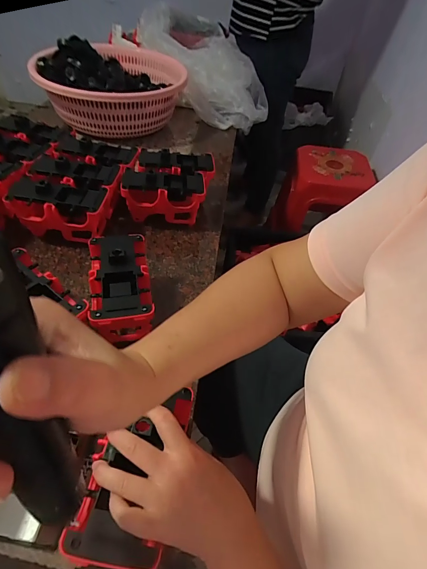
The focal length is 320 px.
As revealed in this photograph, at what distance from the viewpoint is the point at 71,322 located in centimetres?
15.9

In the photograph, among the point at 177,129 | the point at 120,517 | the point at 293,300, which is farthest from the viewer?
the point at 177,129

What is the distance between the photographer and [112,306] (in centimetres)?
40.5

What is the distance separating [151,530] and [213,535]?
0.160 ft

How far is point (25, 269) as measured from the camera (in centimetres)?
41.9

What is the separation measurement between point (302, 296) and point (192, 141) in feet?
2.488

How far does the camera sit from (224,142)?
0.972m

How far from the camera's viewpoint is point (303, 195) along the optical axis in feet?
4.009

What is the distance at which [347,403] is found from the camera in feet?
0.699

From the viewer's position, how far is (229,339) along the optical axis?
0.875 feet

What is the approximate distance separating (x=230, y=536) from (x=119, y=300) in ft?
0.898

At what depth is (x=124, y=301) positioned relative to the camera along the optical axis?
16.25 inches

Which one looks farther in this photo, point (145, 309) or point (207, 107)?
point (207, 107)

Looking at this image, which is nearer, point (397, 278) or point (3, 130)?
point (397, 278)

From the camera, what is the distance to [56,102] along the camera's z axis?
79.2 cm

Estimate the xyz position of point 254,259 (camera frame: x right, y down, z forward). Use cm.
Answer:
(4.4, -2.6, 34.0)

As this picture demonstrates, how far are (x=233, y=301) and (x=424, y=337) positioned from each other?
5.52 inches

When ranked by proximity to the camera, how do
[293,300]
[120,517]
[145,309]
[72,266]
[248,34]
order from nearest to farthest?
[120,517] → [293,300] → [145,309] → [72,266] → [248,34]

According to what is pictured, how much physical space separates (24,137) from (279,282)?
0.640m

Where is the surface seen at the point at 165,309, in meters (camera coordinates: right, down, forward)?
(-0.080, 0.042, 0.530)

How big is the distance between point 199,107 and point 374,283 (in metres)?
0.896

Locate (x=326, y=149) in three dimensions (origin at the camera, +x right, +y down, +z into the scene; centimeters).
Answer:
(46.4, -55.2, 132.0)
